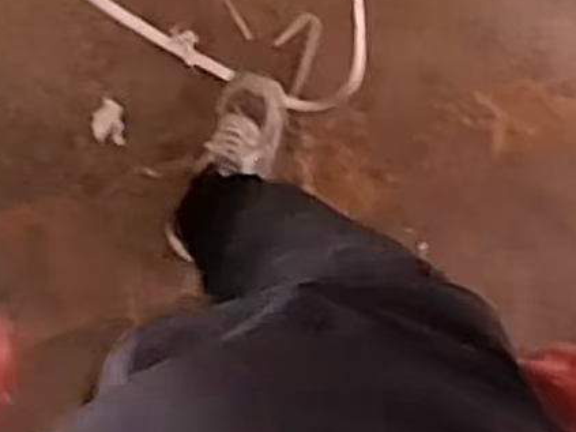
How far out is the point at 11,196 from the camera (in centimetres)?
149.9

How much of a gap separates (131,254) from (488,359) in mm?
961

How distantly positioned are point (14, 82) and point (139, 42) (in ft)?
0.667

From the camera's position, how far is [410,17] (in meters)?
1.544

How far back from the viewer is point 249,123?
145.8 cm

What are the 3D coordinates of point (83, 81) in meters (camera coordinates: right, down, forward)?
(-0.307, -0.203, 1.475)

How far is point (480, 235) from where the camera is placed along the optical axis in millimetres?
1612

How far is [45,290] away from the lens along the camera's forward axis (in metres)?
1.502

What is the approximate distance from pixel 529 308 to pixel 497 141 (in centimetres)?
27.7

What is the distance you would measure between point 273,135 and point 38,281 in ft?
1.369

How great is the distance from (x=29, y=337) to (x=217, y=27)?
0.553 metres

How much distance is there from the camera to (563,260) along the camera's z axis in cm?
160.8

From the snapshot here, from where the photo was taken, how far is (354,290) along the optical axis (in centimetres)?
65.3

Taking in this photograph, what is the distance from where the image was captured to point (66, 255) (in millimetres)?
1497

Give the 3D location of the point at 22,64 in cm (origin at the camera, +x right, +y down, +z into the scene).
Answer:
(-40.0, -22.8, 147.9)

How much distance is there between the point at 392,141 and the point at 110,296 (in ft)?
1.663

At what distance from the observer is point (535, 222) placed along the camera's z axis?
160.8 centimetres

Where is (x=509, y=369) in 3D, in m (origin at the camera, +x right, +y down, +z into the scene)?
(0.130, 0.090, 0.587)
